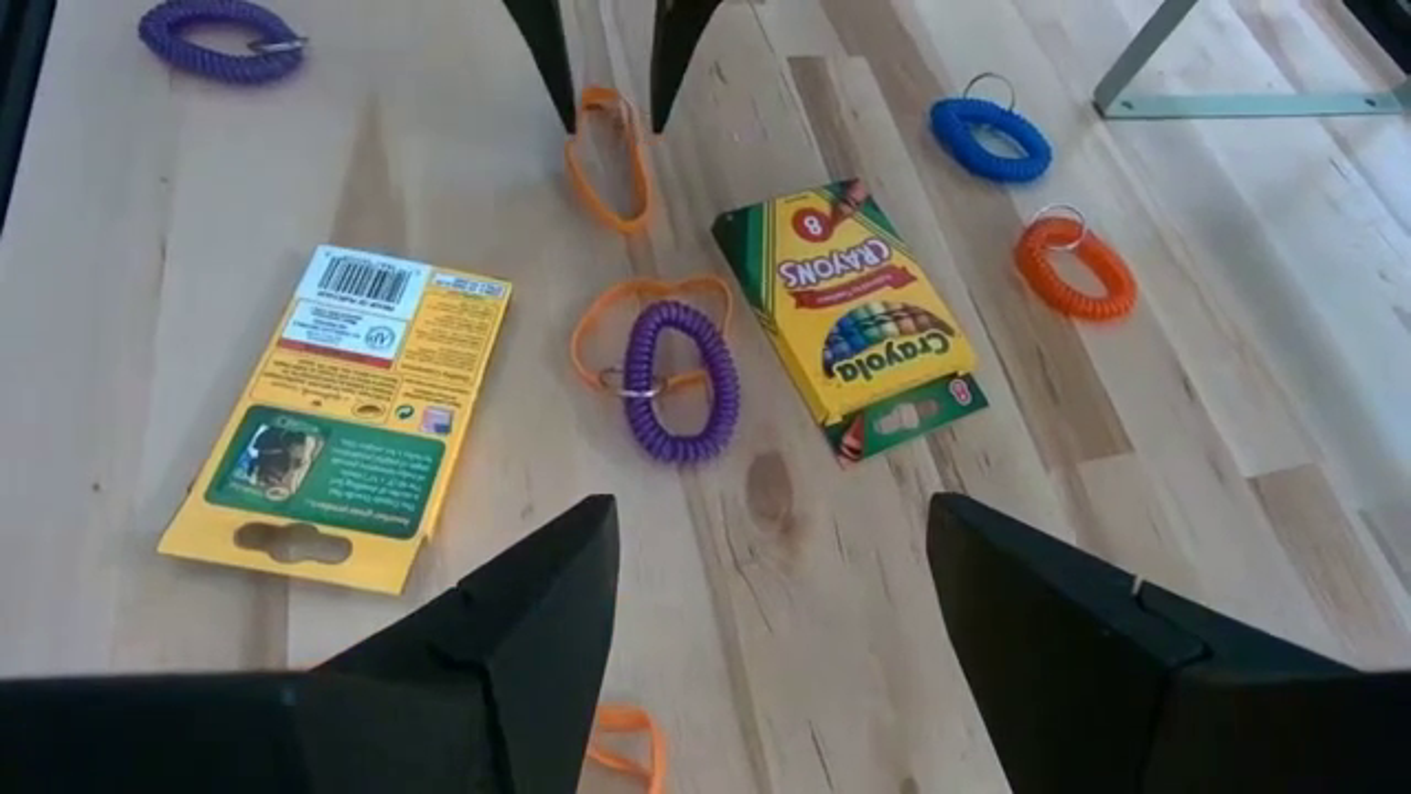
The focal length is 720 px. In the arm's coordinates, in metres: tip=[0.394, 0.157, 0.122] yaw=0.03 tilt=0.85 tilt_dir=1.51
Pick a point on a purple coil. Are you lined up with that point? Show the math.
Purple coil: pixel (248, 69)
Going straight down, the gripper lands at: (714, 644)
Gap right in the picture ≈ -0.196 m
Gap up in the picture ≈ 0.217 m
Picture right, in the arm's axes = (cos(yaw), sin(yaw)) = (cos(0.03), sin(0.03)) = (1.000, 0.030)
Picture up, in the arm's axes = (-sin(yaw), cos(yaw)) = (-0.030, 1.000)
Move = gap right · picture right + gap up · picture up = -0.196 · (1.000, 0.030) + 0.217 · (-0.030, 1.000) = (-0.203, 0.211) m
New position = tip + move = (0.394, 0.157) + (-0.203, 0.211) = (0.191, 0.368) m
Length of the move = √((-0.203)² + 0.211²) = 0.293 m
Lined up (within 0.02 m)? 0.293 ≥ 0.02, so no
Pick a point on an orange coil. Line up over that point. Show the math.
Orange coil: pixel (1054, 232)
Going straight down, the gripper lands at: (714, 644)
Gap right in the picture ≈ 0.153 m
Gap up in the picture ≈ 0.179 m
Picture right, in the arm's axes = (cos(yaw), sin(yaw)) = (cos(0.03), sin(0.03)) = (1.000, 0.030)
Picture up, in the arm's axes = (-sin(yaw), cos(yaw)) = (-0.030, 1.000)
Move = gap right · picture right + gap up · picture up = 0.153 · (1.000, 0.030) + 0.179 · (-0.030, 1.000) = (0.148, 0.184) m
New position = tip + move = (0.394, 0.157) + (0.148, 0.184) = (0.542, 0.341) m
Length of the move = √(0.148² + 0.184²) = 0.236 m
Lined up to begin with (within 0.02 m)? 0.236 ≥ 0.02, so no
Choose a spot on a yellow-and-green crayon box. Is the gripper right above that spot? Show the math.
Yellow-and-green crayon box: pixel (854, 316)
Going straight down, the gripper lands at: (714, 644)
Gap right in the picture ≈ 0.053 m
Gap up in the picture ≈ 0.120 m
Picture right, in the arm's axes = (cos(yaw), sin(yaw)) = (cos(0.03), sin(0.03)) = (1.000, 0.030)
Picture up, in the arm's axes = (-sin(yaw), cos(yaw)) = (-0.030, 1.000)
Move = gap right · picture right + gap up · picture up = 0.053 · (1.000, 0.030) + 0.120 · (-0.030, 1.000) = (0.049, 0.122) m
New position = tip + move = (0.394, 0.157) + (0.049, 0.122) = (0.443, 0.279) m
Length of the move = √(0.049² + 0.122²) = 0.131 m
Lined up (within 0.02 m)? 0.131 ≥ 0.02, so no
